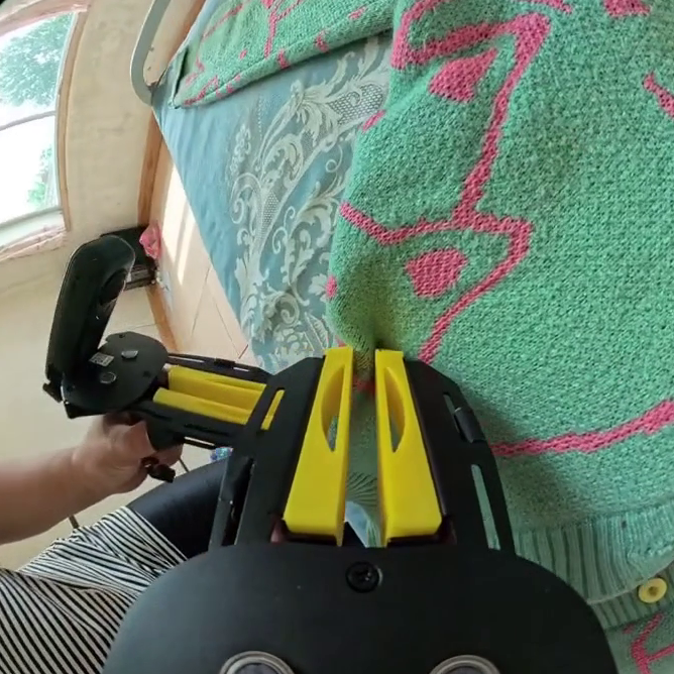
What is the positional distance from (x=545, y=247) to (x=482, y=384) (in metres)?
0.05

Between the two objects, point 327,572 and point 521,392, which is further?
point 521,392

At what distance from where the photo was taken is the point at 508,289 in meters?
0.08

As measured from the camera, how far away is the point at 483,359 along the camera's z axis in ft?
0.31

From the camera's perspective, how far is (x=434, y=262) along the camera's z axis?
0.10 meters

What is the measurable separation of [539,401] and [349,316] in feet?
0.26

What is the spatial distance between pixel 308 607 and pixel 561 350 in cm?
9.7

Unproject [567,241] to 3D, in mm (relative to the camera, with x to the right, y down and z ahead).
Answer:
(69, -31, 66)

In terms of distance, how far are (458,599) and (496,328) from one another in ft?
0.27

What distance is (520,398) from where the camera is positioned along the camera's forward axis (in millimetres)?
86

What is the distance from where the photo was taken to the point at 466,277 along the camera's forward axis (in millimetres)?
91

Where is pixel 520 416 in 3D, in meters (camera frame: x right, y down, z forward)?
(0.066, 0.028, 0.087)

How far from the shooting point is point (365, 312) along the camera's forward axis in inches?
4.56

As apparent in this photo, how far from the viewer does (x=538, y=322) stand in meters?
0.08

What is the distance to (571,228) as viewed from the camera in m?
0.06

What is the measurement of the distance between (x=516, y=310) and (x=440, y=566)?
79 mm

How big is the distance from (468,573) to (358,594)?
2.2 cm

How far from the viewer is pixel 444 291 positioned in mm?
98

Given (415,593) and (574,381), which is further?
(574,381)

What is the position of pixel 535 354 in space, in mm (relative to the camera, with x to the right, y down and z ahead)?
(66, 5, 80)
